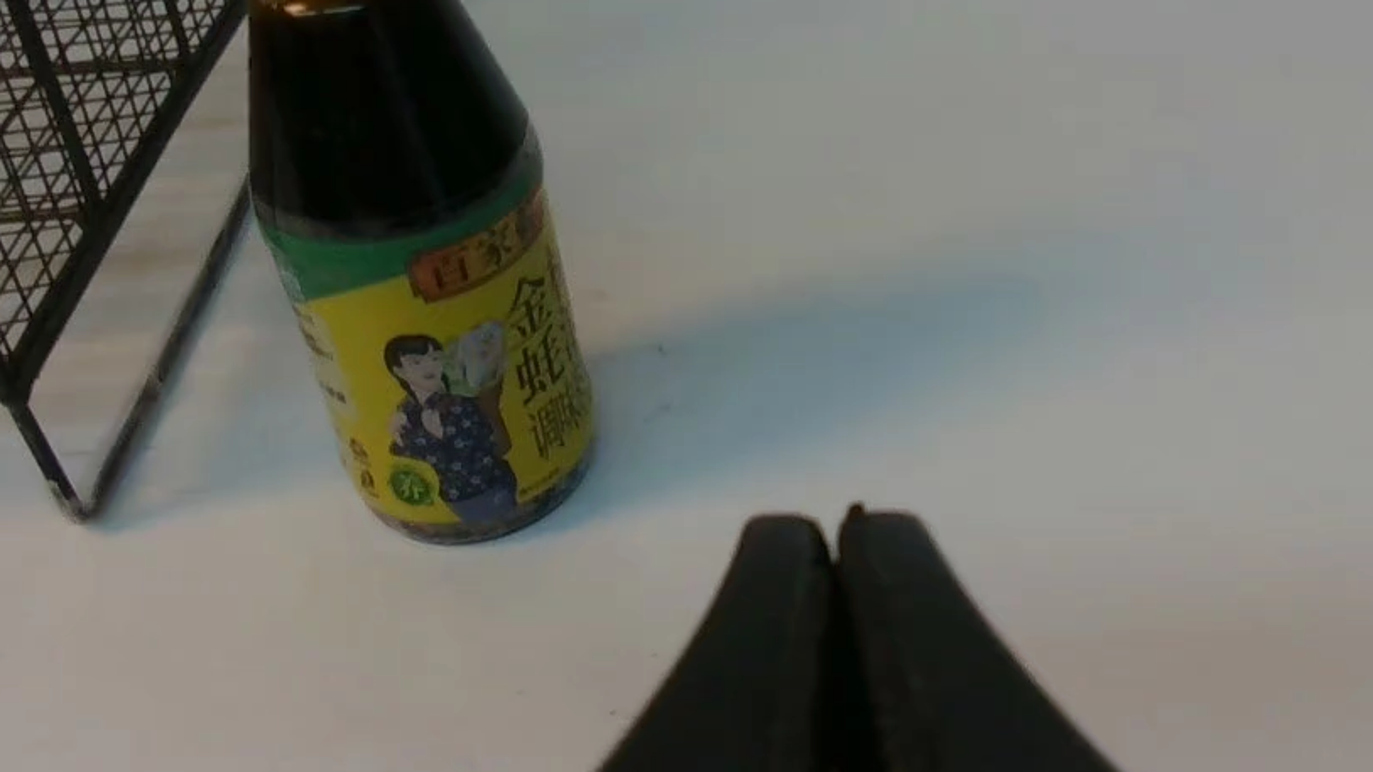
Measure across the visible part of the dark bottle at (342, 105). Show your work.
True size ≈ 4.7 cm
Opposite edges: (248, 139), (492, 52)
Size in the image = sqrt((492 - 248)^2 + (139 - 52)^2) = 259 px
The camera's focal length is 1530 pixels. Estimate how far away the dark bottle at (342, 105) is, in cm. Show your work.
Depth = focal length * true size / size in the image = 1530 * 4.7 / 259 = 27.8 cm
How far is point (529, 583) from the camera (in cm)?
32.5
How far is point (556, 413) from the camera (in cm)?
32.7
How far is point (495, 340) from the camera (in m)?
0.303
